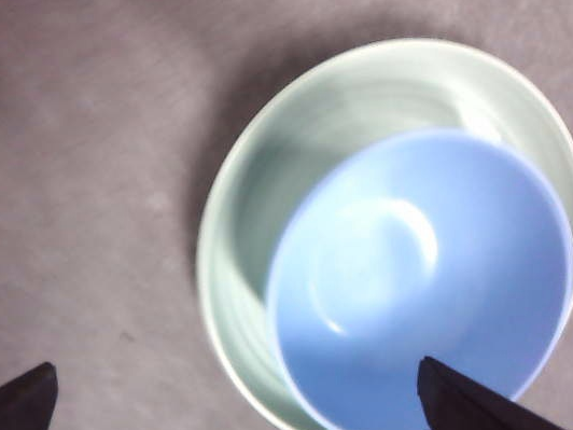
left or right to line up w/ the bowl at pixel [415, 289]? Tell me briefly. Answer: Easy: right.
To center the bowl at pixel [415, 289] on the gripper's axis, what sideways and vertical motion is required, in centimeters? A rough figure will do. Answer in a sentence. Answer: Go 9 cm to the right and 4 cm down.
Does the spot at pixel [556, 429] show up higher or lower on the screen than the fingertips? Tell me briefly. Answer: The spot at pixel [556, 429] is lower in the shot.
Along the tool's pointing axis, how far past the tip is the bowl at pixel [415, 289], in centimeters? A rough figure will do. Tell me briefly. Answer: Approximately 13 cm.
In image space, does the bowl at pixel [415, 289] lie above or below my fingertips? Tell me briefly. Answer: In the 2D image, the bowl at pixel [415, 289] is above the fingertips.
